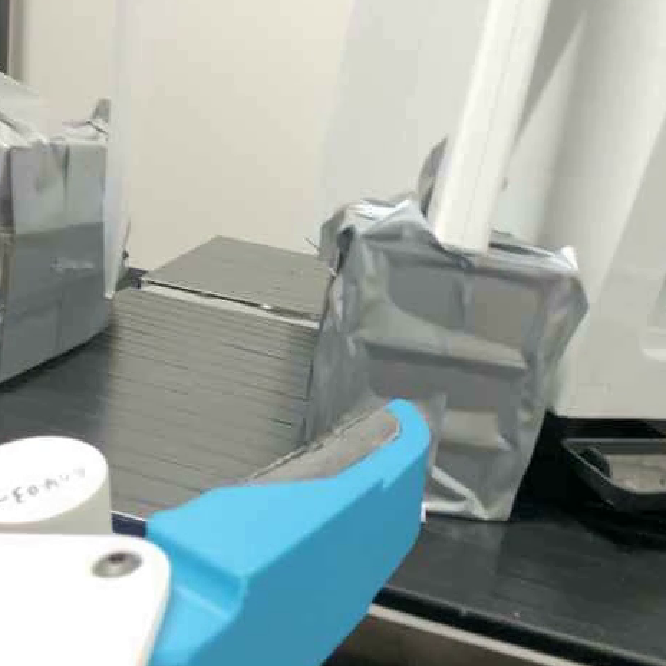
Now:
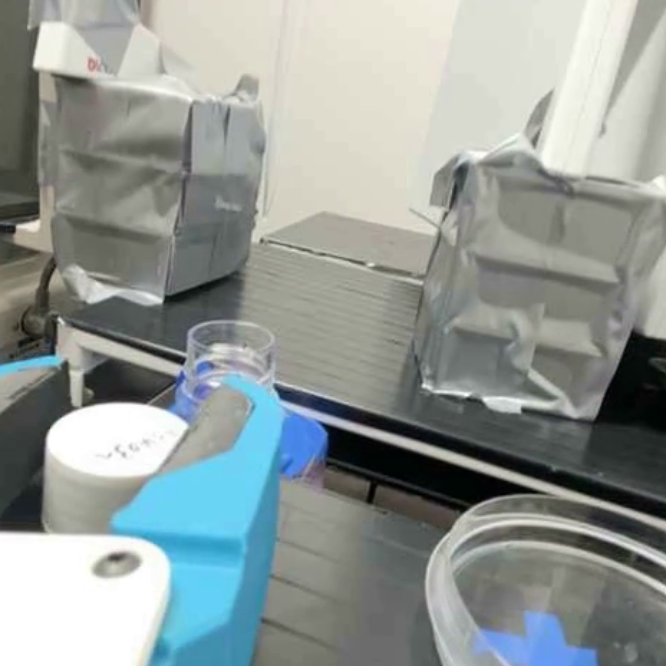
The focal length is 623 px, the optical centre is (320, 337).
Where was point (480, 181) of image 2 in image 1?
[365, 257]
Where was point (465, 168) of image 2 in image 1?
[350, 236]
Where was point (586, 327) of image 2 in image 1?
[493, 419]
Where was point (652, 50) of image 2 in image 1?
[553, 92]
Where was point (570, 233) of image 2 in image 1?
[471, 314]
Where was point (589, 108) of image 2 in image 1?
[486, 171]
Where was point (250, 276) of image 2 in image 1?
[115, 338]
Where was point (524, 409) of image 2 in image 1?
[429, 513]
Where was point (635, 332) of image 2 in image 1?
[547, 415]
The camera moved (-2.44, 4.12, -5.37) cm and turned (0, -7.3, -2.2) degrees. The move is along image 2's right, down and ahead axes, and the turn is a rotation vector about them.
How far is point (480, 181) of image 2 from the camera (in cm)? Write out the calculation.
In image 1: (365, 257)
Lens distortion: small
Corrected for the turn = (365, 257) rotated by (0, 7.3, 2.2) degrees = (449, 259)
Disparity in y = 259 - 181 = 78 px
Pixels from centre = 259 - 337 = -78 px
Depth = (focal length * move down - pixels from centre * move ahead) / disparity = (623 * 4.12 - (-78) * (-5.37)) / 78 = (2566.76 - 418.86) / 78 = 2147.9 / 78 = 27.5 cm
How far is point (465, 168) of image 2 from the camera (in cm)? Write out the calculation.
In image 1: (350, 236)
Lens distortion: small
Corrected for the turn = (350, 236) rotated by (0, 7.3, 2.2) degrees = (434, 237)
Disparity in y = 237 - 168 = 69 px
Pixels from centre = 237 - 337 = -100 px
Depth = (focal length * move down - pixels from centre * move ahead) / disparity = (623 * 4.12 - (-100) * (-5.37)) / 69 = (2566.76 - 537) / 69 = 2029.76 / 69 = 29.4 cm
